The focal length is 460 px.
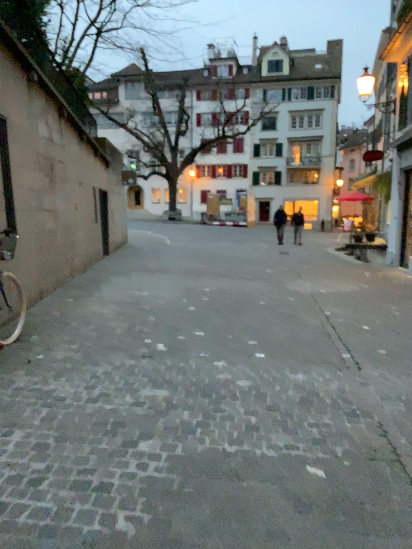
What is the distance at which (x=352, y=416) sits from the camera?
3.14m

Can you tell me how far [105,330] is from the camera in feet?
16.4

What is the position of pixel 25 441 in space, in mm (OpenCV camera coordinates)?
(-1019, 985, 2607)

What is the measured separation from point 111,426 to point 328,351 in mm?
2521

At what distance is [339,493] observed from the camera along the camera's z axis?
7.38 ft

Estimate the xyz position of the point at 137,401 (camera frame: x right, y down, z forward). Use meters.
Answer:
(-0.48, 0.93, 3.22)

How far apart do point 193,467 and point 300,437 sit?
0.75m

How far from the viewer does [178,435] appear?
2.76 metres

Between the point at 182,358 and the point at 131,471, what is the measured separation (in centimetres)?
188

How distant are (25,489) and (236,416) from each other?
4.53 feet

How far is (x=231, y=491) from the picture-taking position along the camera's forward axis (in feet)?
7.34

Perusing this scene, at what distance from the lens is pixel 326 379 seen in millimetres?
3826

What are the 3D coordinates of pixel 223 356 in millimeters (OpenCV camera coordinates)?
(170, 826, 4328)

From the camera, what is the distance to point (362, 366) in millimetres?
4176

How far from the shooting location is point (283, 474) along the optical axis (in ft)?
7.86

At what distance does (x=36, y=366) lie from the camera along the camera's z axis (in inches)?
150
